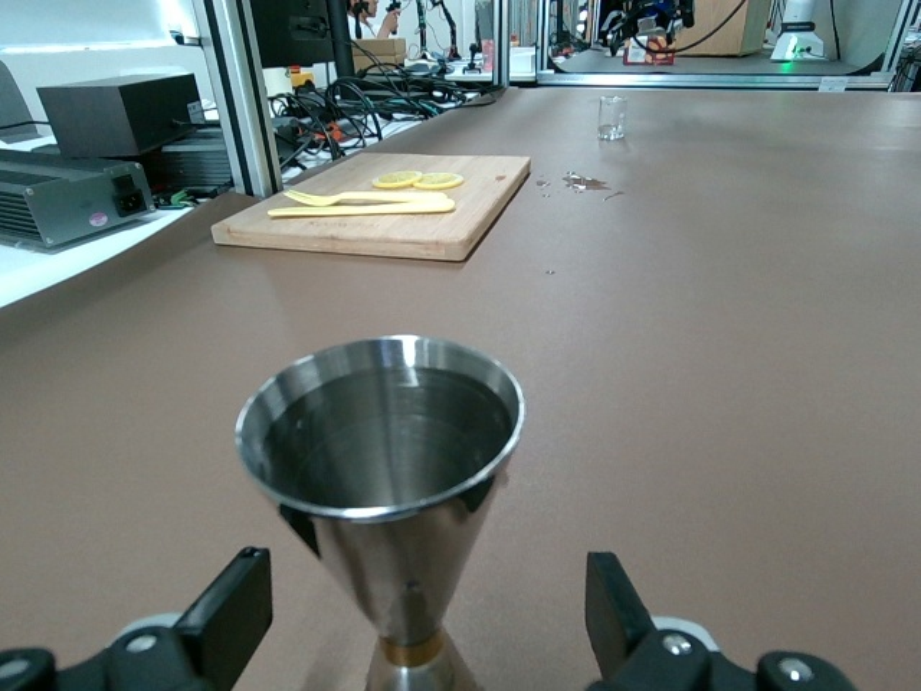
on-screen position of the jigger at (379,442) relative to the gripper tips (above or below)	above
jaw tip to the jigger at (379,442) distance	58mm
